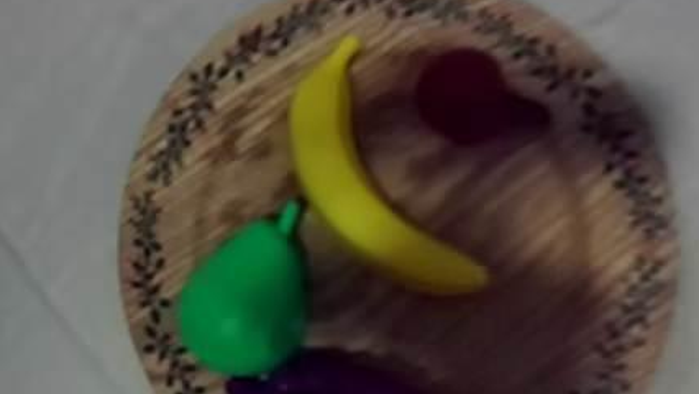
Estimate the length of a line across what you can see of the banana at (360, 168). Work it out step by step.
Actual size ≈ 12.9 cm
Endpoints: (308, 74), (429, 293)
Size in pixels = √((429 − 308)² + (293 − 74)²) = 250 px
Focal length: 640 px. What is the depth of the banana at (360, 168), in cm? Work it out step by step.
Distance from the camera = focal length × actual size ÷ size in pixels = 640 × 12.9 ÷ 250 = 33.0 cm
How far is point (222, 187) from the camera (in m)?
0.359
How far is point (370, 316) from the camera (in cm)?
33.7
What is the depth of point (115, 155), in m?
0.380
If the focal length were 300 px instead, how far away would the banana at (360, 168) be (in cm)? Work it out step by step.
Distance from the camera = focal length × actual size ÷ size in pixels = 300 × 12.9 ÷ 250 = 15.5 cm
